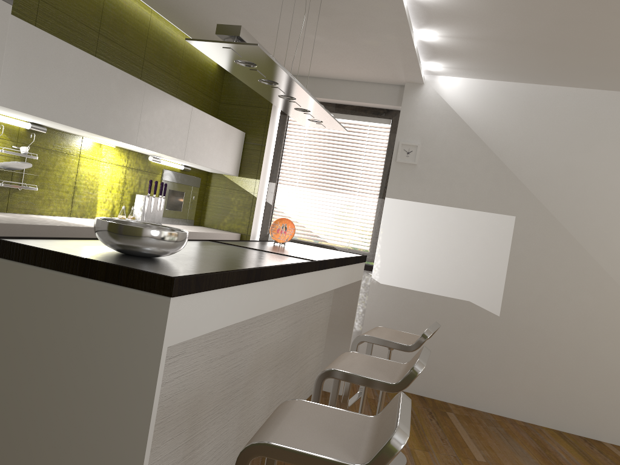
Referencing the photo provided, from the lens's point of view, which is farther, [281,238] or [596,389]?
[596,389]

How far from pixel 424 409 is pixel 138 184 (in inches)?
114

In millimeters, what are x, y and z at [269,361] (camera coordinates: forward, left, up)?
(3020, 230, -727)

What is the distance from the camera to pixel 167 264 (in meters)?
1.71

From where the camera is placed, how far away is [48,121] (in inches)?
115

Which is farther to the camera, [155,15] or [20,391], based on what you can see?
[155,15]

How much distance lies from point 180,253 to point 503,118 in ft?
11.0

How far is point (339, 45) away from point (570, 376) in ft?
10.4

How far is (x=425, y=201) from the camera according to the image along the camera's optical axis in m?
4.66

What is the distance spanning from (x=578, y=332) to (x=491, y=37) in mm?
2408

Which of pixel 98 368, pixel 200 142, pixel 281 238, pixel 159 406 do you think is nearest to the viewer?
pixel 98 368

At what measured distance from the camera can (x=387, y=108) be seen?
499cm

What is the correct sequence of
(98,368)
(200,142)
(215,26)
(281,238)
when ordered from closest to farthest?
(98,368)
(281,238)
(215,26)
(200,142)

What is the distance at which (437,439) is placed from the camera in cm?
369

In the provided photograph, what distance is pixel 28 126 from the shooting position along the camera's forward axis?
311 centimetres

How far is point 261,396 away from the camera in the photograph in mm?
2991

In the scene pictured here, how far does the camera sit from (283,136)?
5312 millimetres

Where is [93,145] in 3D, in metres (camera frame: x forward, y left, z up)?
(3.71, 1.49, 0.60)

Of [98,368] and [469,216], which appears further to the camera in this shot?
[469,216]

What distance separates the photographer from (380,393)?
10.6ft

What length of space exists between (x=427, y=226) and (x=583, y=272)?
1.28m

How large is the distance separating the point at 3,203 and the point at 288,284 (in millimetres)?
1826

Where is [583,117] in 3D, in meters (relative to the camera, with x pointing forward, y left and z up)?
(4.32, -2.20, 0.93)
